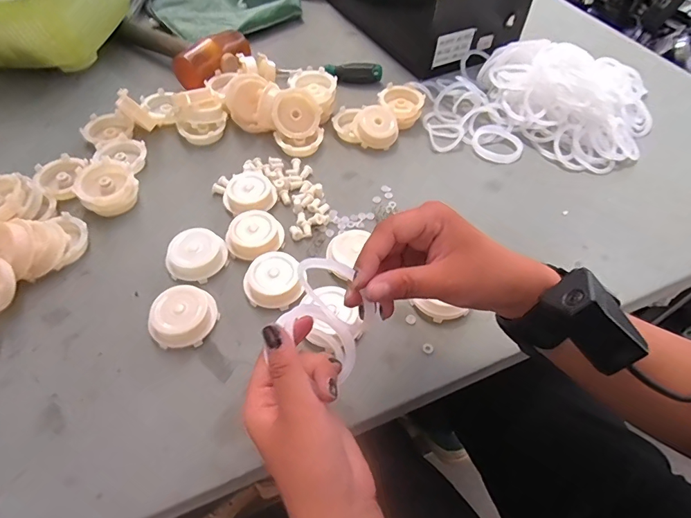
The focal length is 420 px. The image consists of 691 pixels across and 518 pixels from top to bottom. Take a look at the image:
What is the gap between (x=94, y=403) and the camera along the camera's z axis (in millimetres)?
334

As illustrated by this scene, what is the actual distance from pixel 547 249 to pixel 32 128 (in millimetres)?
650

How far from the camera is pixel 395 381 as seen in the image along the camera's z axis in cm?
35.2

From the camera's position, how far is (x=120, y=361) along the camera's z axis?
353 millimetres

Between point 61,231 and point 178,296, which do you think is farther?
point 61,231

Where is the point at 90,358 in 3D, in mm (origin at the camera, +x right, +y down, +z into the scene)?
(-217, 85, 357)

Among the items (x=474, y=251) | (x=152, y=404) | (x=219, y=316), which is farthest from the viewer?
(x=219, y=316)

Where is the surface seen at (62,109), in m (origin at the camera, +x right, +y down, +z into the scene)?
(-0.384, -0.202, 0.568)

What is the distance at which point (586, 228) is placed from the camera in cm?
45.9

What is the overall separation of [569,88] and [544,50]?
6.9 centimetres

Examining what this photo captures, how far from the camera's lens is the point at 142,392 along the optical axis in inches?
13.56

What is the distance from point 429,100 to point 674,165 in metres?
0.32

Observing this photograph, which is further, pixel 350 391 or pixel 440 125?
pixel 440 125

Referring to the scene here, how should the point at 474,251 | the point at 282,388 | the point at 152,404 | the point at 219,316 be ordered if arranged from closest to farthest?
the point at 282,388 → the point at 474,251 → the point at 152,404 → the point at 219,316

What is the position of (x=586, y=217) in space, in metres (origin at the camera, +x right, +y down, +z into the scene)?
(0.269, -0.047, 0.468)

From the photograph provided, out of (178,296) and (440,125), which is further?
(440,125)

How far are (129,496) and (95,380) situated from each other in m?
0.10

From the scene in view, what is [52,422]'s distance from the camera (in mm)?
323

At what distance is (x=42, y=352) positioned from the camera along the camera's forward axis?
358 millimetres

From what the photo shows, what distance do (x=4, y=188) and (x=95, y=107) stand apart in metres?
0.22

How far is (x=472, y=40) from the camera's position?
24.23 inches

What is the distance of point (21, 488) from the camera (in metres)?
0.29

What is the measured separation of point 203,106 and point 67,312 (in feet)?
0.94
